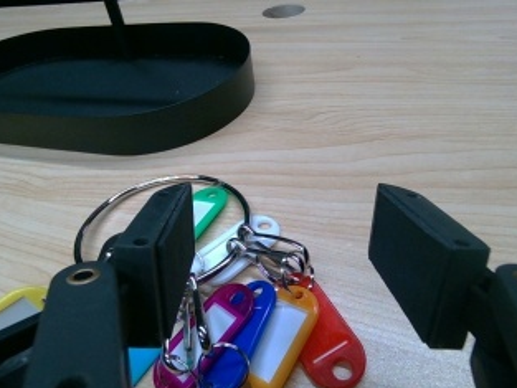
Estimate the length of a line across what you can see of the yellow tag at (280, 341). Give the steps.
Real size ≈ 1.4 cm
Endpoints: (262, 335), (299, 349)
Size in the image = √((299 - 262)² + (349 - 335)²) = 40 px
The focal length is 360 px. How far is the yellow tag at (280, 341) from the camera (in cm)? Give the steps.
Depth = focal length × real size / size in the image = 360 × 1.4 / 40 = 12.6 cm
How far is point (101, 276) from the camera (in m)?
0.07
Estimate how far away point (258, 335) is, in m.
0.13
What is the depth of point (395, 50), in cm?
30.4
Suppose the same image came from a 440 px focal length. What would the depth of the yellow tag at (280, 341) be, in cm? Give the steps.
Depth = focal length × real size / size in the image = 440 × 1.4 / 40 = 15.4 cm
